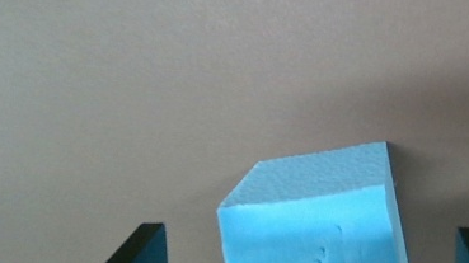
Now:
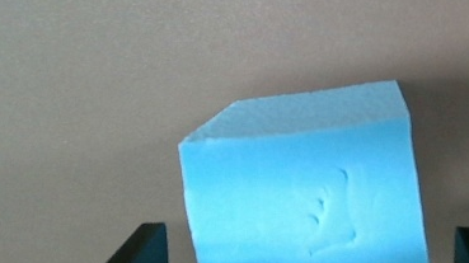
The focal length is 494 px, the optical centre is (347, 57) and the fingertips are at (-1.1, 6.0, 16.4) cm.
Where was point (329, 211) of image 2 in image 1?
[329, 257]
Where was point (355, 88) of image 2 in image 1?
[352, 149]
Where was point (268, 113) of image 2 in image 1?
[283, 177]
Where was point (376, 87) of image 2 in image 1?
[368, 149]
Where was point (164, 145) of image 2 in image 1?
[206, 190]
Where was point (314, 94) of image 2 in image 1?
[320, 155]
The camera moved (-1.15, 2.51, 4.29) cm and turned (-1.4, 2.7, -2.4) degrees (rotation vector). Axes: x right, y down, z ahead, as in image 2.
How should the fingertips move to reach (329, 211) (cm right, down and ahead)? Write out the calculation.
In image 1: (329, 257)
Lens distortion: small
Corrected for the turn = (329, 257) rotated by (1.4, -2.7, 2.4) degrees = (298, 242)
Shift in x = 298 − 329 = -31 px
Pixels from centre = 298 − 347 = -49 px
Depth = (focal length × move right − pixels from centre × move ahead) ÷ shift = (494 × (-1.15) − (-49) × 4.29) ÷ (-31) = (-568.1 − (-210.21)) ÷ (-31) = -357.89 ÷ (-31) = 11.5 cm
Right of the camera = (x − centre x) × depth ÷ focal length = (329 − 347) × 11.5 ÷ 494 = -0.4 cm
Down from the camera = (y − centre y) × depth ÷ focal length = (211 − 57) × 11.5 ÷ 494 = 3.6 cm
From the fingertips = (right, down, depth) − fingertips = (-0.4, 3.6, 11.5) − (-1.1, 6.0, 16.4) = (0.7, -2.4, -4.9) cm
Would the fingertips close on that exact spot? no
